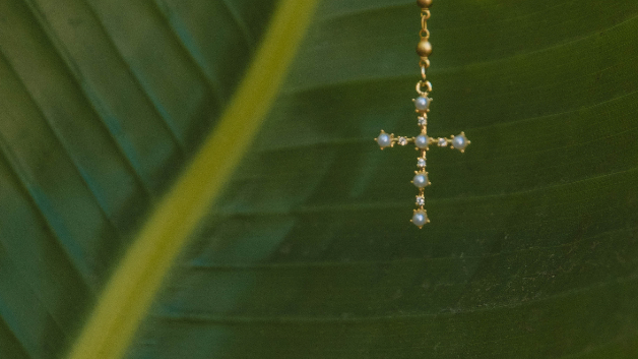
Give me the range from the camera to the cross pendant. No need to be exact. Answer: Its depth is about 11 inches.
Does the cross pendant measure wider than 2 inches across? Yes or no? Answer: no
